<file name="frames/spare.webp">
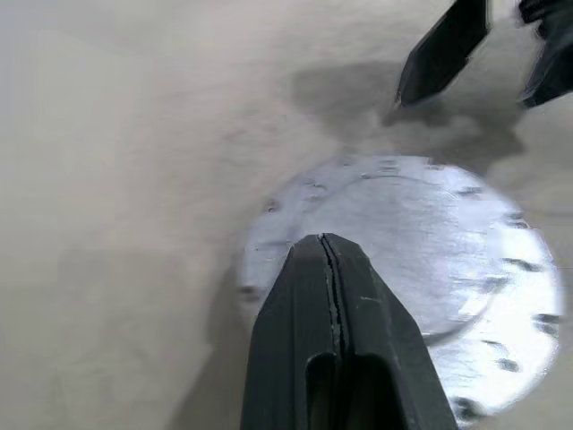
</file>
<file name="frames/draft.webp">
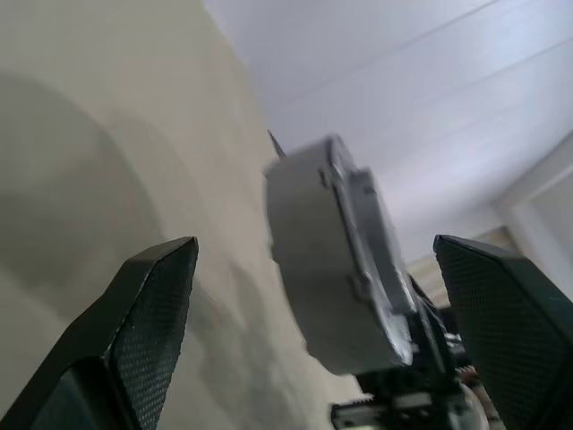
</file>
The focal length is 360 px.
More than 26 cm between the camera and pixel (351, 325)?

No.

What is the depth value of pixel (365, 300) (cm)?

10.0

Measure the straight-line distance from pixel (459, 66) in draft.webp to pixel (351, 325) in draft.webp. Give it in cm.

98.0

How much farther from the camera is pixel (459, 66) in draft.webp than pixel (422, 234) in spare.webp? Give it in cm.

77.6

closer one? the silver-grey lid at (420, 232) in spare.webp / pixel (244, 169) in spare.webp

silver-grey lid at (420, 232) in spare.webp

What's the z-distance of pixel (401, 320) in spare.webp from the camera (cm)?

6.5

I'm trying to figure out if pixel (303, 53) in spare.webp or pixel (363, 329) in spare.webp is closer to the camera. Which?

pixel (363, 329) in spare.webp

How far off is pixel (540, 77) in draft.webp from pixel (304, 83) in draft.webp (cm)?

67.8

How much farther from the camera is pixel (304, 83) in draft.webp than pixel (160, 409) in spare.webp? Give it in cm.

75.2

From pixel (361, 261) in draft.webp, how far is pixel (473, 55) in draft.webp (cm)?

98.3

